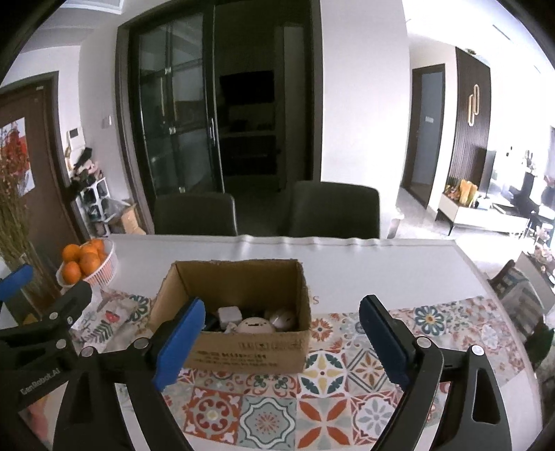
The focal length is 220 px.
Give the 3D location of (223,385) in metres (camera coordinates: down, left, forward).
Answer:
(0.280, 0.097, 0.293)

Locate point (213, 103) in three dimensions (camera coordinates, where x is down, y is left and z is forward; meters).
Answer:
(-0.864, 0.447, 1.294)

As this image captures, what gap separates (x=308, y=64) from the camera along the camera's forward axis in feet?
3.994

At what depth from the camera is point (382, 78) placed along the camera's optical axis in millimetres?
1032

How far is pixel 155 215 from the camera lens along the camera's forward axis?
2.562ft

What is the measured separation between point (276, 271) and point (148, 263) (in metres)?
0.470

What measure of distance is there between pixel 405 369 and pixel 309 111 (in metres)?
1.593

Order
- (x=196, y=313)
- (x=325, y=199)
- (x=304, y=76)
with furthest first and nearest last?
1. (x=304, y=76)
2. (x=325, y=199)
3. (x=196, y=313)

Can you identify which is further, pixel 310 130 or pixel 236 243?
pixel 310 130

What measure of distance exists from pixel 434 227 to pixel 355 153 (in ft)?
5.637

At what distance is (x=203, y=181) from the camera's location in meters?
1.632

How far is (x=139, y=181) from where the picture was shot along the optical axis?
5.190 ft

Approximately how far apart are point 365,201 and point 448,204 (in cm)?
202.8

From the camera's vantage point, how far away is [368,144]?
1.281 m

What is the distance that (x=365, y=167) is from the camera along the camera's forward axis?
136.2 centimetres

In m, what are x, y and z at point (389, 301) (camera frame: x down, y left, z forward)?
(0.180, -0.271, 0.445)

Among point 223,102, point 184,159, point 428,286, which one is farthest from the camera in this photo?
point 223,102

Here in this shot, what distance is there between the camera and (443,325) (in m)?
0.353

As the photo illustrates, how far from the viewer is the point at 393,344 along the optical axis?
0.235ft

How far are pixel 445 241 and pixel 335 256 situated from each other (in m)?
0.472

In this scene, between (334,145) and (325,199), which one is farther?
(334,145)

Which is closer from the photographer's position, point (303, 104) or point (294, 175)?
point (303, 104)

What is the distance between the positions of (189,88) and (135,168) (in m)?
0.800
